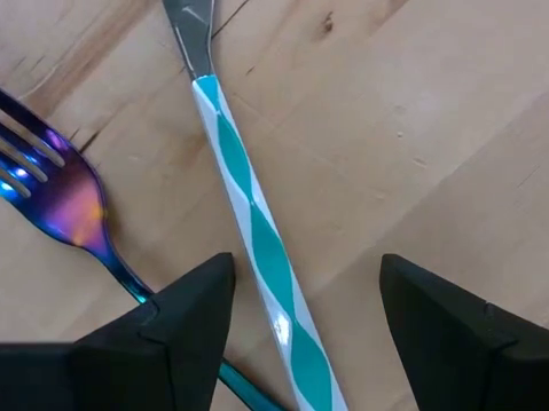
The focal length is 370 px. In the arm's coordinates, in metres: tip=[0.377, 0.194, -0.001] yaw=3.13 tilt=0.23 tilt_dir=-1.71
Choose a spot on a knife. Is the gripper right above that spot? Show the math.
Knife: pixel (302, 339)
Where the gripper would land: (310, 271)
Offset right in the picture ≈ -0.004 m
Offset up in the picture ≈ -0.018 m
Picture right, in the arm's axes = (cos(yaw), sin(yaw)) = (cos(3.13), sin(3.13)) = (-1.000, 0.012)
Picture up, in the arm's axes = (-sin(yaw), cos(yaw)) = (-0.012, -1.000)
Move = offset right · picture right + offset up · picture up = -0.004 · (-1.000, 0.012) + (-0.018) · (-0.012, -1.000) = (0.004, 0.018) m
Target = tip + move = (0.377, 0.194) + (0.004, 0.018) = (0.381, 0.212) m
Distance to move = √(0.004² + 0.018²) = 0.018 m
Lined up (within 0.02 m)? 0.018 < 0.02, so yes
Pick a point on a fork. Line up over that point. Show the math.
Fork: pixel (49, 184)
Where the gripper would land: (310, 271)
Offset right in the picture ≈ -0.073 m
Offset up in the picture ≈ 0.027 m
Picture right, in the arm's axes = (cos(yaw), sin(yaw)) = (cos(3.13), sin(3.13)) = (-1.000, 0.012)
Picture up, in the arm's axes = (-sin(yaw), cos(yaw)) = (-0.012, -1.000)
Move = offset right · picture right + offset up · picture up = -0.073 · (-1.000, 0.012) + 0.027 · (-0.012, -1.000) = (0.073, -0.028) m
Target = tip + move = (0.377, 0.194) + (0.073, -0.028) = (0.450, 0.166) m
Distance to move = √(0.073² + (-0.028)²) = 0.078 m
Already lined up (within 0.02 m)? 0.078 ≥ 0.02, so no
